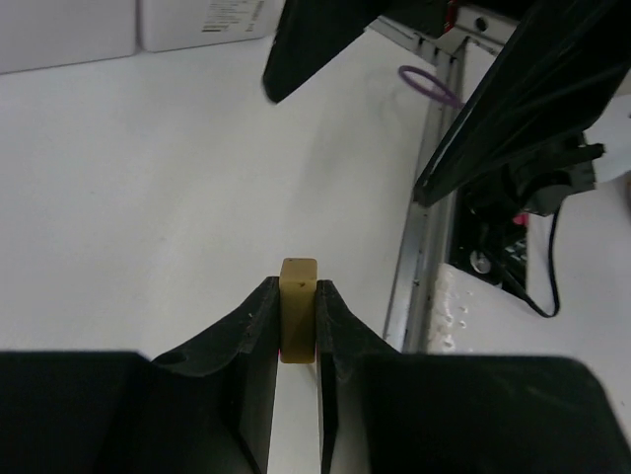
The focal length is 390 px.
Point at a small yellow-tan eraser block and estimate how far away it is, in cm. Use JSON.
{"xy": [298, 311], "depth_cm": 12.9}
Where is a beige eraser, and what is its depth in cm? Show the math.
Position in the image: (298, 275)
Endpoints: (298, 258), (298, 363)
Size in the image = 363 − 258 = 105 px
True size ≈ 3.8 cm
Depth = focal length × true size / size in the image = 390 × 3.8 / 105 = 14.1 cm
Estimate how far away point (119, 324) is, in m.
0.290
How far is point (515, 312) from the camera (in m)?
0.446
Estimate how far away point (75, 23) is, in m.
0.313
